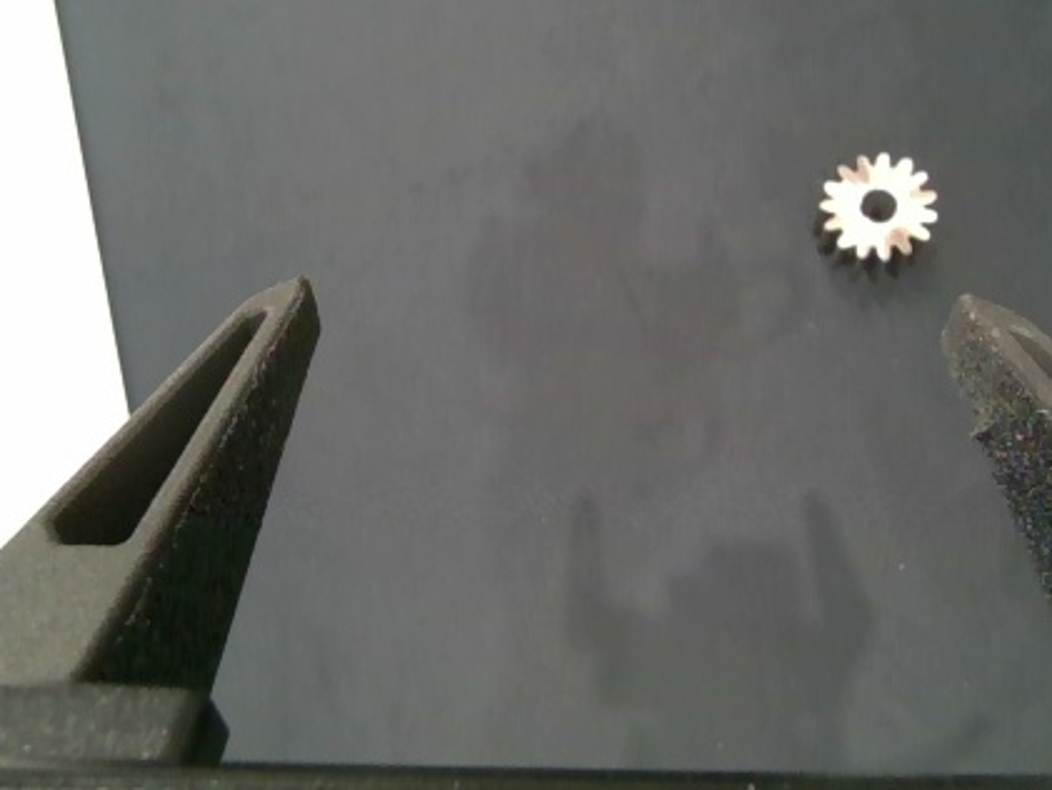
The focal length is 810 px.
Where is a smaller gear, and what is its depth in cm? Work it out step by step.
Position in the image: (878, 201)
Opposite edges: (820, 207), (930, 207)
Span in the image = 930 - 820 = 110 px
Actual span ≈ 4.7 cm
Distance = focal length × actual span / span in the image = 810 × 4.7 / 110 = 34.6 cm
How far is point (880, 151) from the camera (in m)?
0.398
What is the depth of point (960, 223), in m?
0.384
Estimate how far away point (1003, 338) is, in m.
0.113
